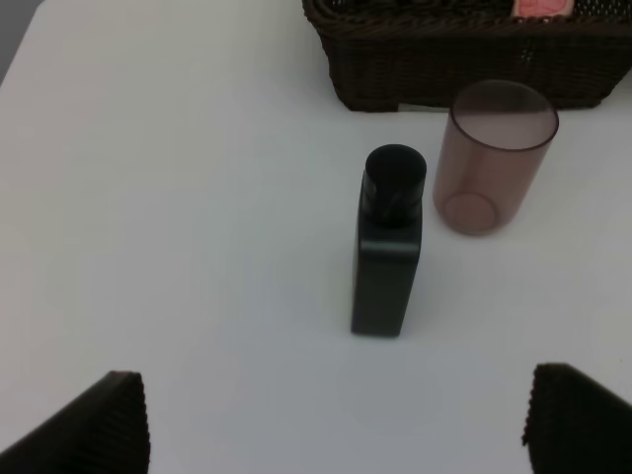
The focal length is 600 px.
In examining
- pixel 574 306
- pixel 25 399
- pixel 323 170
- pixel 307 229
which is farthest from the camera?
pixel 323 170

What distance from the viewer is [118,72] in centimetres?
53.6

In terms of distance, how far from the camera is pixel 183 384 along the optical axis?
36.5 centimetres

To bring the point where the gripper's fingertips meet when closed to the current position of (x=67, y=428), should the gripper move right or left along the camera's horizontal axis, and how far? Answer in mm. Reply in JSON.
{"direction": "left", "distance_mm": 43}

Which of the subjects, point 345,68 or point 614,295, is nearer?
point 614,295

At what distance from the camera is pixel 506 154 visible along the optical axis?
1.182ft

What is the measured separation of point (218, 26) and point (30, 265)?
294mm

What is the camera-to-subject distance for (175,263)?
41.7 cm

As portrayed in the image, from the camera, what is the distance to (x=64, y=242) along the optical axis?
426mm

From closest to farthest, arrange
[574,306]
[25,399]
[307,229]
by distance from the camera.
1. [25,399]
2. [574,306]
3. [307,229]

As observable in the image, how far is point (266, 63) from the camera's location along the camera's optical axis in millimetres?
547

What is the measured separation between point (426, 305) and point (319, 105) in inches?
8.25

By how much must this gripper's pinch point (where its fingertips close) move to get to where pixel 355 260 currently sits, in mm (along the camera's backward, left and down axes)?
(-228, -17, -18)

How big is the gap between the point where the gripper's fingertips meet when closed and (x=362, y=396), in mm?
248

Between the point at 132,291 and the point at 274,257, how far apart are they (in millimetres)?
97

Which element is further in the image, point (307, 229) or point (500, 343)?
point (307, 229)

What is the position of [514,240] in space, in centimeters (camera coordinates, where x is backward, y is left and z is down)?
(-43.3, -14.0, 0.0)

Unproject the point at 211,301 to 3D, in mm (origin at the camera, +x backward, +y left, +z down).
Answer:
(-399, 72, 41)

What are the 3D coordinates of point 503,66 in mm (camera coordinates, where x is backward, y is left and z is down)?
(-461, -139, -132)

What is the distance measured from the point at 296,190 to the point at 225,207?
5.6 cm

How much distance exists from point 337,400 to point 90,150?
0.282 m

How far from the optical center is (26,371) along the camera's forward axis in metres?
0.368

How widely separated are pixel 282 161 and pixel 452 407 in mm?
228

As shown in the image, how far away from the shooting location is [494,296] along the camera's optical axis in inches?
15.96

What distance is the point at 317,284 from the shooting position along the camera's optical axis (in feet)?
1.342

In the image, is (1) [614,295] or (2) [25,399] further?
(1) [614,295]

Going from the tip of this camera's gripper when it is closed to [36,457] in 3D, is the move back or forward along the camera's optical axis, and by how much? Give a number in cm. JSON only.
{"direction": "back", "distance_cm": 3.8}
